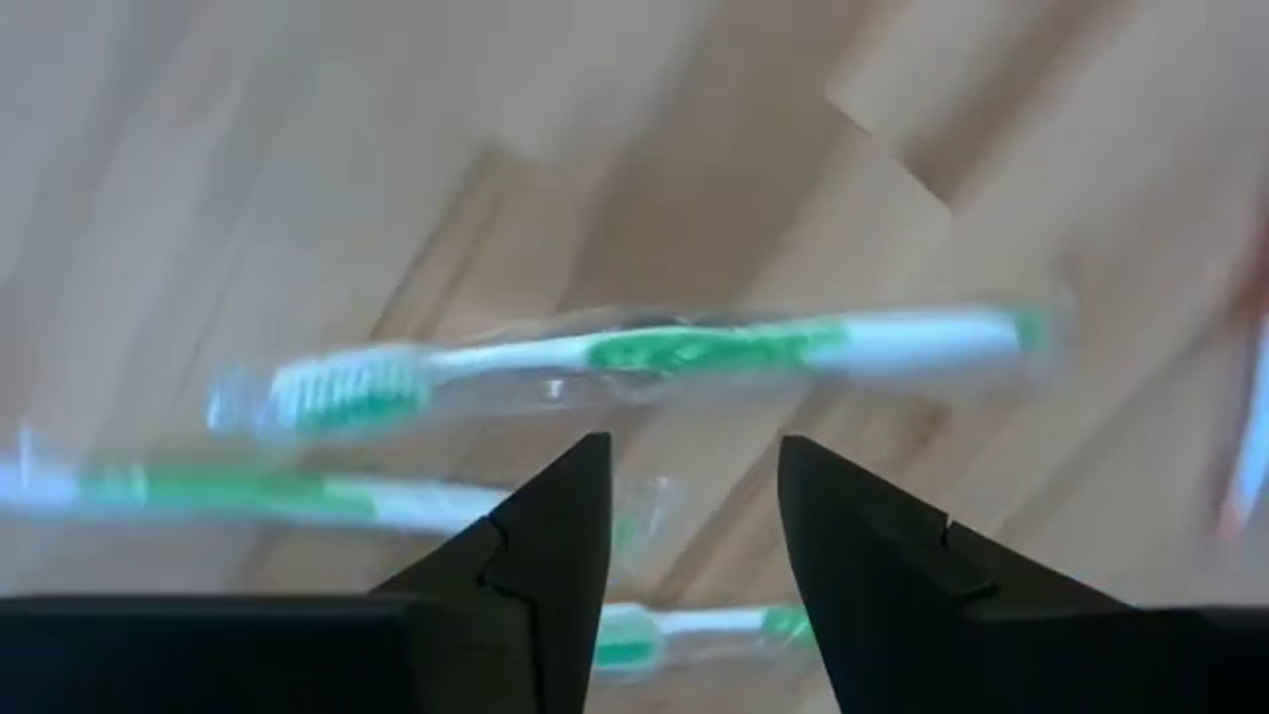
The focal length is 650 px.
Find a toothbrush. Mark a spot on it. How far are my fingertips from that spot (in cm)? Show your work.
Where the fingertips would meet: pixel (698, 475), depth ~ 11.0 cm
Toothbrush: pixel (359, 389), depth ~ 14.7 cm
Ahead = object depth - fingertip depth = 14.7 - 11.0 = 3.7 cm
Right of the fingertips ~ -7.4 cm
Down from the fingertips ~ -1.3 cm
Total distance = sqrt(ahead**2 + right**2 + down**2) = sqrt(3.7**2 + (-7.4)**2 + (-1.3)**2) = 8.4 cm
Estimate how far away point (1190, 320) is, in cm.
18.6
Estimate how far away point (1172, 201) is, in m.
0.169
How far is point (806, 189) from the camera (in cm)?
14.9
